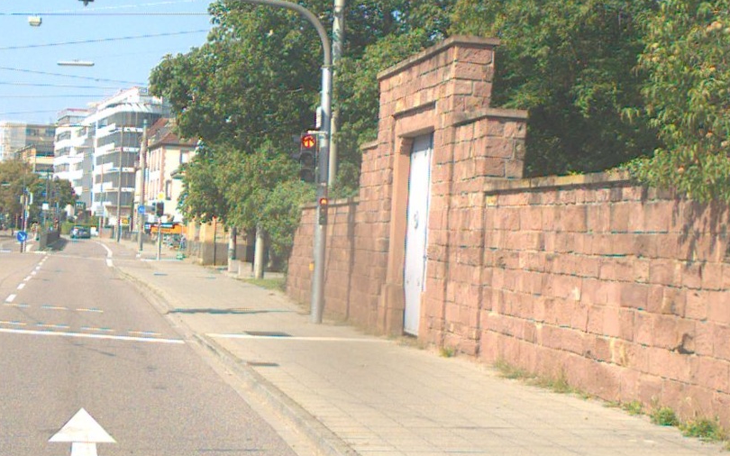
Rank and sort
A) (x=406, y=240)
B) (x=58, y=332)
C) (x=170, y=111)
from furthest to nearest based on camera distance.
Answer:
(x=170, y=111) → (x=406, y=240) → (x=58, y=332)

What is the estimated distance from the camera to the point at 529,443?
10.2m

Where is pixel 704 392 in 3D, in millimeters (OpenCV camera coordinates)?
(2556, 1197, 11472)

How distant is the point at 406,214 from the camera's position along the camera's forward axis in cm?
2247

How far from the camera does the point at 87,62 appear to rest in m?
67.3

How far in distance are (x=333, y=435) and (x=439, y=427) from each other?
3.31ft

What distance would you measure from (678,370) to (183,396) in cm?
437

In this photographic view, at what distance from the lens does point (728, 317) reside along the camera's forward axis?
36.4ft

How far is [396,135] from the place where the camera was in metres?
22.7

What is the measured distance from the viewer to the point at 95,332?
20.8 meters

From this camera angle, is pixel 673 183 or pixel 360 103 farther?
pixel 360 103

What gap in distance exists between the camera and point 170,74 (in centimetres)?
3815

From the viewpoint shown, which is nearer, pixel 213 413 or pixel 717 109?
pixel 717 109

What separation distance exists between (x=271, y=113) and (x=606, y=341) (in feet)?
85.5

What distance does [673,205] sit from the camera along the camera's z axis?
12.2 metres

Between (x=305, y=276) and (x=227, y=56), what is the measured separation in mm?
7924

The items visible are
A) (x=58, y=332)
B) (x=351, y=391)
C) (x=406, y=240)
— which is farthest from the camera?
(x=406, y=240)

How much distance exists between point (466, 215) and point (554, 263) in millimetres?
3399

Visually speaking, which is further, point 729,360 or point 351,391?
point 351,391

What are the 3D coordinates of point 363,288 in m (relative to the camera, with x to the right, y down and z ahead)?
(-0.03, 0.97, 24.56)

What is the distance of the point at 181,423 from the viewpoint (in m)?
11.5

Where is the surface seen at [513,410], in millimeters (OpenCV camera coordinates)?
(1193, 1412, 12067)

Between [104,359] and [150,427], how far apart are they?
5560 millimetres
